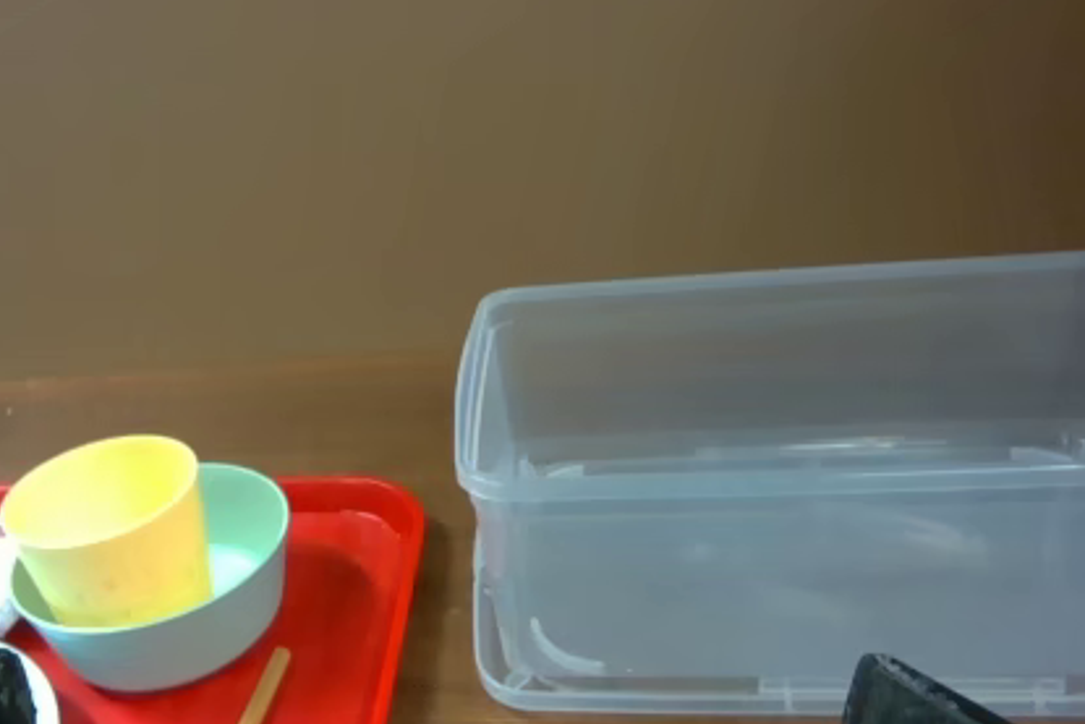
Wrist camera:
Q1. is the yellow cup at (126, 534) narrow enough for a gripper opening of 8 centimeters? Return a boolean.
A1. True

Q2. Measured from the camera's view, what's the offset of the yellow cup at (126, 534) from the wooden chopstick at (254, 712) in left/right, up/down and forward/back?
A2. 4.1 centimeters left, then 7.3 centimeters up, then 2.2 centimeters back

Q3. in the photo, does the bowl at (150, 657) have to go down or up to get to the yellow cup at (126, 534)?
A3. Up

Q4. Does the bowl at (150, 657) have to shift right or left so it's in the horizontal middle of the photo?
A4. Right

